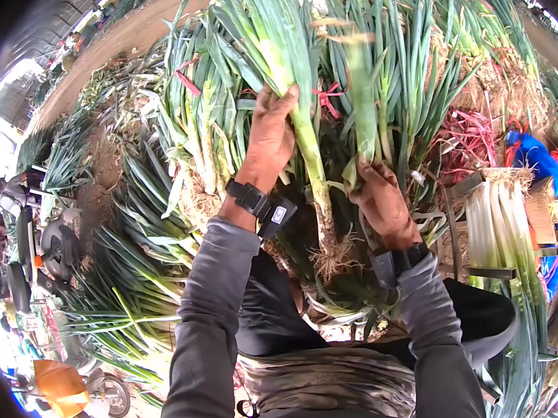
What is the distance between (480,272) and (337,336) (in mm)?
538

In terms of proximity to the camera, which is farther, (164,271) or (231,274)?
(164,271)

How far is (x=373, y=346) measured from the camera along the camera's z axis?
0.461 m

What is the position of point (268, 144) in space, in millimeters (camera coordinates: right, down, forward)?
(-17, -94, 309)

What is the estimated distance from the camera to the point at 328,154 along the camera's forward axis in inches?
30.00

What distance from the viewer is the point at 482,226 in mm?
419

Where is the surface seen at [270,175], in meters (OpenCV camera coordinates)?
(-0.013, -0.051, 0.331)

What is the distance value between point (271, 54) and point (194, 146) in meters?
0.440

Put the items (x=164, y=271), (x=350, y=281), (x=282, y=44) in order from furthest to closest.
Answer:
1. (x=164, y=271)
2. (x=350, y=281)
3. (x=282, y=44)

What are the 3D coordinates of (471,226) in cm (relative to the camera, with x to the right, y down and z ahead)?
(58.1, 4.8, 47.6)

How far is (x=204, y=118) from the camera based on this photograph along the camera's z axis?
2.043 ft

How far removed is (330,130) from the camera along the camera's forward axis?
81.0 centimetres

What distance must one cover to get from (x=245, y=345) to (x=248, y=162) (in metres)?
0.335

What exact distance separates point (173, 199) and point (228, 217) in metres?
0.560

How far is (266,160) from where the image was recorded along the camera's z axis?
31.7cm

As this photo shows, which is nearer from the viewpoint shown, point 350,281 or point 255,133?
point 255,133

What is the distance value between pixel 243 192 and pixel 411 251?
10.76 inches

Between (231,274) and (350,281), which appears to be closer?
(231,274)

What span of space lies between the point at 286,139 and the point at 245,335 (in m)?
0.357

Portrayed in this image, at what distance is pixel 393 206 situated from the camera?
11.87 inches

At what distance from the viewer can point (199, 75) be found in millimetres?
604

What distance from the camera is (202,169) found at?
2.119 feet

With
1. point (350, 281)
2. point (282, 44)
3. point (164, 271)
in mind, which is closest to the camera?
point (282, 44)
